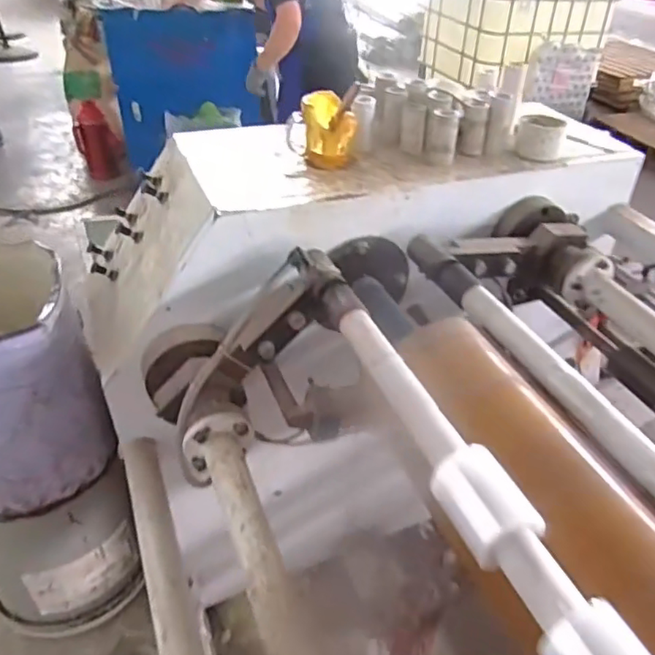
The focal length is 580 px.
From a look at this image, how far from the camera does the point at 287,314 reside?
0.802 meters

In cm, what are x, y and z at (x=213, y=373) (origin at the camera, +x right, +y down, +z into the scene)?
(-15.5, 6.4, 82.4)

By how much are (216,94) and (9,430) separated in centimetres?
202.6

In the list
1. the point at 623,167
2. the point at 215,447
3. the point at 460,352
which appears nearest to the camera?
the point at 460,352

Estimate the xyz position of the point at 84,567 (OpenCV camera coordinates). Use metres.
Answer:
(-0.446, 0.446, 1.129)

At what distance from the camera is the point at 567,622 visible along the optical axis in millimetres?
408

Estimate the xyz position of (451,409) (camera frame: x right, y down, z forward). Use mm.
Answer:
(145, 95, 664)

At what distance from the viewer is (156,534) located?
82.6cm

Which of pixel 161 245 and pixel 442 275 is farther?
pixel 161 245

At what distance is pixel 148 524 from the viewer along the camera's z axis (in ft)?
2.721

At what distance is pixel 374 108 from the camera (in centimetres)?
95.5

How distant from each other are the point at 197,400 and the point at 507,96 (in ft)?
2.294

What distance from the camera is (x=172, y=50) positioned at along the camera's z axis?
248.1 centimetres

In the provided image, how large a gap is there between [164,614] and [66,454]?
348 millimetres

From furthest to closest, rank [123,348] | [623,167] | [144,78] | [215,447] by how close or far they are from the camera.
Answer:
[144,78] > [623,167] > [123,348] > [215,447]

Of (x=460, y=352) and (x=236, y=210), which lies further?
(x=236, y=210)

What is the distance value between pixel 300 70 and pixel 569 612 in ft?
7.311

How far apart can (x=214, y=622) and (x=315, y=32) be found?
76.53 inches

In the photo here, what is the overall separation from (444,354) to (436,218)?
317mm

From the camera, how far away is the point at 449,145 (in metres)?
0.924

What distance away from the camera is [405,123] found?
3.185 ft

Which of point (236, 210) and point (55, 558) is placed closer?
point (236, 210)

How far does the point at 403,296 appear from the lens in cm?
101.9
